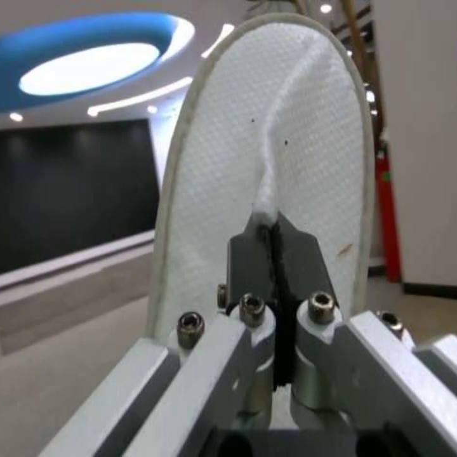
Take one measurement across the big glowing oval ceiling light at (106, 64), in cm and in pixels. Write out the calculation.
Actual span ≈ 229.5 cm
Endpoints: (20, 88), (157, 50)
Apparent span = √((157 - 20)² + (88 - 50)²) = 142 px
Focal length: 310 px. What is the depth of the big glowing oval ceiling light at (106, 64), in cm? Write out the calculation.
Distance from the camera = focal length · actual span / apparent span = 310 · 229.5 / 142 = 501.0 cm
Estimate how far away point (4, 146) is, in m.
5.743
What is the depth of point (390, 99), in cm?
155.2
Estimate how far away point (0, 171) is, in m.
5.949
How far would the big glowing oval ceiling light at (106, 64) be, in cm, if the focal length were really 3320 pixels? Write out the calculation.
Distance from the camera = focal length · actual span / apparent span = 3320 · 229.5 / 142 = 5365.8 cm
